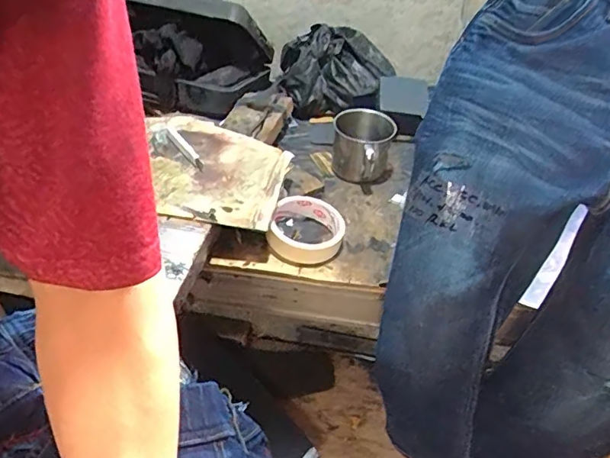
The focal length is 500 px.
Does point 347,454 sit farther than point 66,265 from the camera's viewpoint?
Yes

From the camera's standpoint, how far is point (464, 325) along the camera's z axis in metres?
0.486

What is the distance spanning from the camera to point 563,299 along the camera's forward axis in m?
0.465

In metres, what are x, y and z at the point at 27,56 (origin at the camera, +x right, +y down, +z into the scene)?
(-0.117, -0.072, 0.211)

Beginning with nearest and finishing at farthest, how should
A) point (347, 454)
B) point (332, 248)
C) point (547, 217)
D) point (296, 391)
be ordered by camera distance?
1. point (547, 217)
2. point (332, 248)
3. point (347, 454)
4. point (296, 391)

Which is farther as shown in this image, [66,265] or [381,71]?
[381,71]

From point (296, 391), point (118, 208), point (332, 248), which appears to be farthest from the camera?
point (296, 391)

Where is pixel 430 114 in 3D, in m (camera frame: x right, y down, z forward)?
(0.126, -0.115, 0.504)

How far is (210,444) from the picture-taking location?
15.08 inches

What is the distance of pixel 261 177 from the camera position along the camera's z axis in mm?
609

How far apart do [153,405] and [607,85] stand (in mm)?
432

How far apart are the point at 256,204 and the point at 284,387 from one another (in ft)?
3.226

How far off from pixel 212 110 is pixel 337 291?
1.213 ft

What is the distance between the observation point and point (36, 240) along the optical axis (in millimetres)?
270

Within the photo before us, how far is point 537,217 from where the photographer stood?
0.411 m

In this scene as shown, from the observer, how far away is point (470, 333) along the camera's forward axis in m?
0.489

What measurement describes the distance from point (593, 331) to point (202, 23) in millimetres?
673

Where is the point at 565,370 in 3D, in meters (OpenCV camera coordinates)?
(0.260, 0.141, 0.502)

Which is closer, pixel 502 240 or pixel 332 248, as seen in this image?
pixel 502 240

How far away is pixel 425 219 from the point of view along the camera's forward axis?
19.25 inches

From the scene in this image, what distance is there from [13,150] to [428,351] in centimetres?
44.6

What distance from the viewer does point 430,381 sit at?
0.569 metres

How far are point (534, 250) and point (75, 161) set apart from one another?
1.179ft
